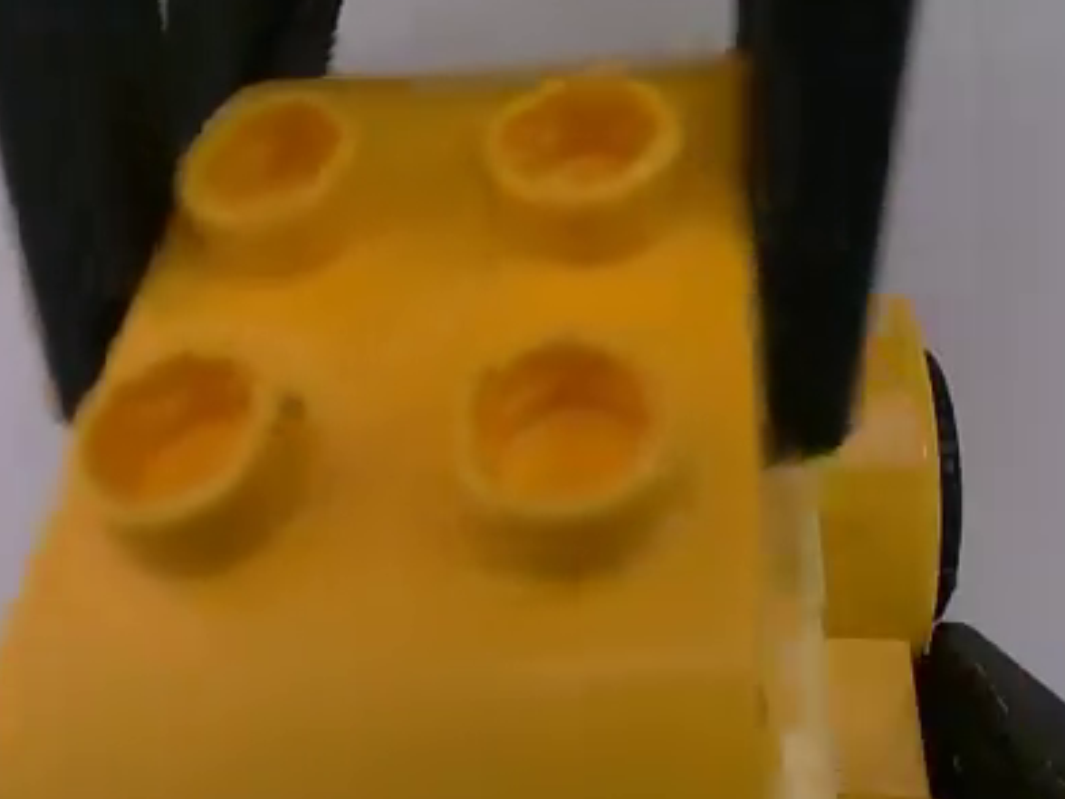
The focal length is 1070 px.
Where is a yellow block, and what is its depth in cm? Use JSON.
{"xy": [381, 653], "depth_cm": 4.2}
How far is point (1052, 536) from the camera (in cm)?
11.4
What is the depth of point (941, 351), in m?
0.131
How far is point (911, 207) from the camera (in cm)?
14.6
